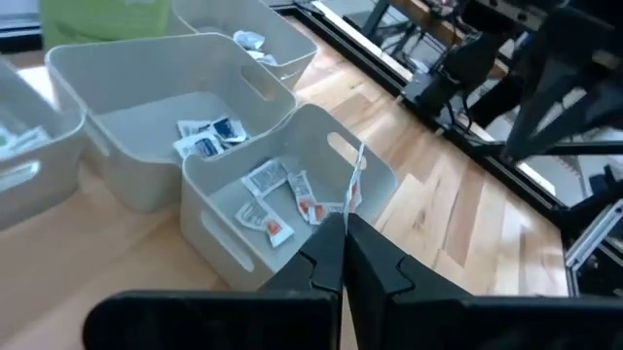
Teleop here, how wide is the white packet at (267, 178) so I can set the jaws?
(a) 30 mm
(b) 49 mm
a
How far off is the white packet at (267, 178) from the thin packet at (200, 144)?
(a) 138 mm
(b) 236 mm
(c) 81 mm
c
